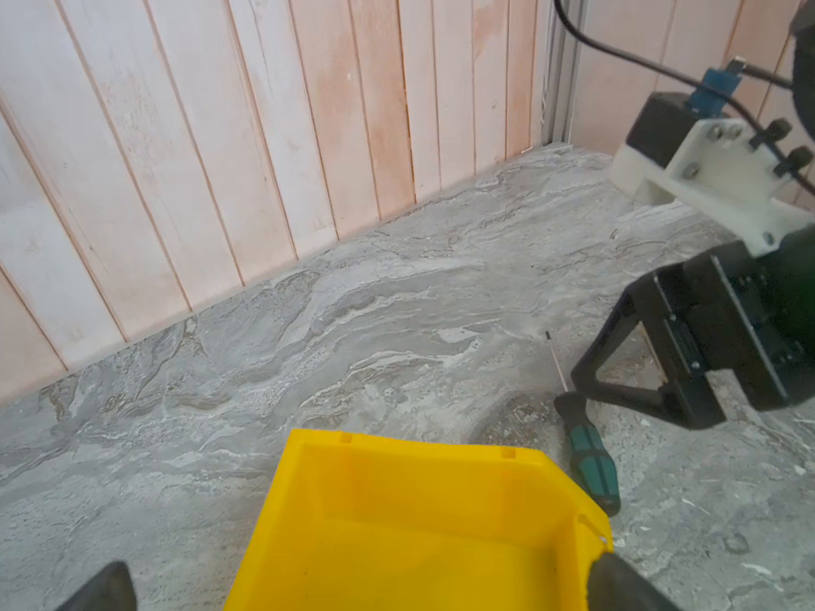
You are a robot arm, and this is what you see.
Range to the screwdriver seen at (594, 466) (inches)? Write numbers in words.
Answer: Eleven inches.
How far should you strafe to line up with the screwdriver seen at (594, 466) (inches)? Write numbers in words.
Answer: Right by six inches.
